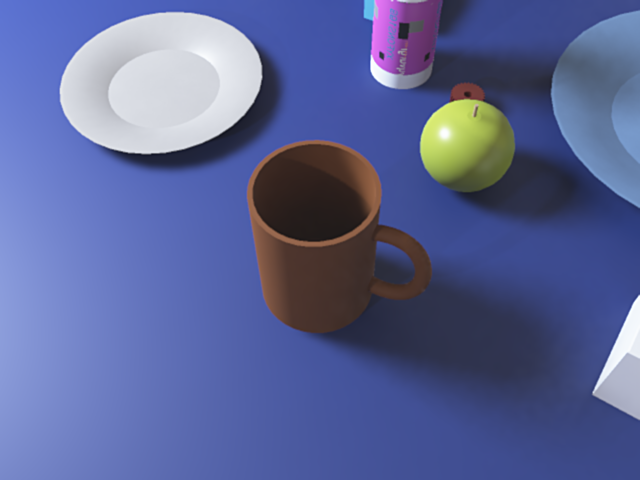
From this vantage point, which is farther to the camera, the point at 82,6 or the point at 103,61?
the point at 82,6

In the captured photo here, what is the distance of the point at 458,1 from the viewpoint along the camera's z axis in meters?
0.640

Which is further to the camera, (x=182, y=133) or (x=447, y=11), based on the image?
(x=447, y=11)

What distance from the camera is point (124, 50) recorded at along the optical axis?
23.50 inches

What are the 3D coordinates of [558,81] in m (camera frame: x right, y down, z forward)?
(0.188, -0.125, 0.551)

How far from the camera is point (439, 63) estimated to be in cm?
59.5

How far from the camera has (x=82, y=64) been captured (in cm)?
58.2

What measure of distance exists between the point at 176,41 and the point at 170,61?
2.2cm

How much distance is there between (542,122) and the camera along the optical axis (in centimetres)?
55.6

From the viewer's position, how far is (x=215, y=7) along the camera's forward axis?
2.102 feet

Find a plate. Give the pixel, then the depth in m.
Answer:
[160,82], 0.581 m

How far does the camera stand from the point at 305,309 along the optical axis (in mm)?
430

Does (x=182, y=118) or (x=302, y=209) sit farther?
(x=182, y=118)

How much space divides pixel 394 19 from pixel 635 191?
214 millimetres

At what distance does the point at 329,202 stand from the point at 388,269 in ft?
0.215

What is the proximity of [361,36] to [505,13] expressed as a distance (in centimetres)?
13.4

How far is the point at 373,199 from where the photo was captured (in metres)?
0.407

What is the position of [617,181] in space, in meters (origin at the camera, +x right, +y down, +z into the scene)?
(0.212, -0.042, 0.498)
